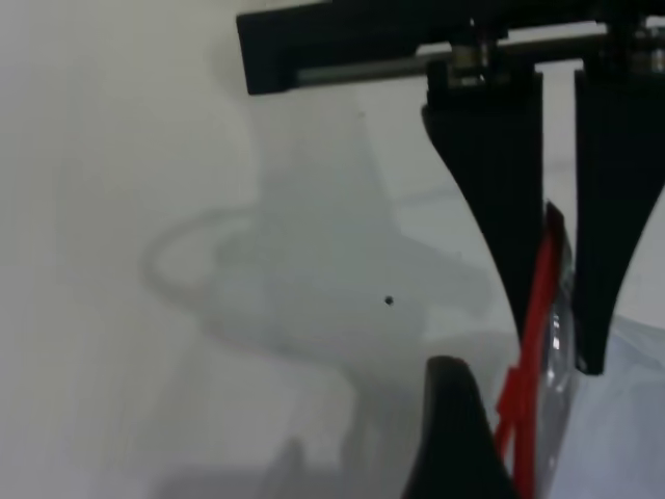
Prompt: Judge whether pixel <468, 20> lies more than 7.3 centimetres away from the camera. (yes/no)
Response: Yes.

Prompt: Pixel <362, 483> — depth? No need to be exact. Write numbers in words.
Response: Twenty-nine centimetres.

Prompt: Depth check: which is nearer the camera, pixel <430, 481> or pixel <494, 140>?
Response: Pixel <430, 481>.

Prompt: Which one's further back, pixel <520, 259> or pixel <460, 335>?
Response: Pixel <460, 335>.

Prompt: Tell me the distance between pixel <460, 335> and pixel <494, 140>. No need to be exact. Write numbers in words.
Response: Eighteen centimetres.

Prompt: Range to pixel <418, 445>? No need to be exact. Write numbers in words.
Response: Nine centimetres.

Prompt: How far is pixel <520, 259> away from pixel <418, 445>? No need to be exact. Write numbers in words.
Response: Eight centimetres.

